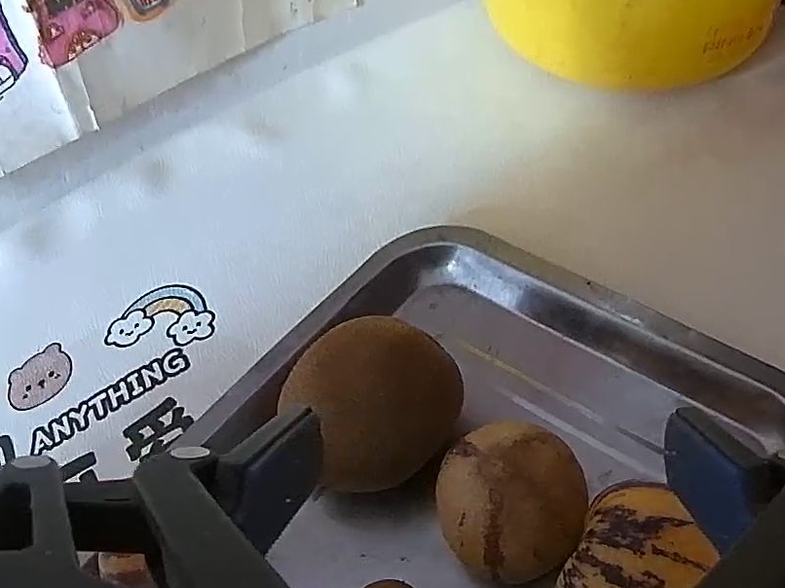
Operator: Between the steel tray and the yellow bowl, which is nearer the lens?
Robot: the steel tray
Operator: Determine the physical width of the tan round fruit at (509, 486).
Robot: 4.7 cm
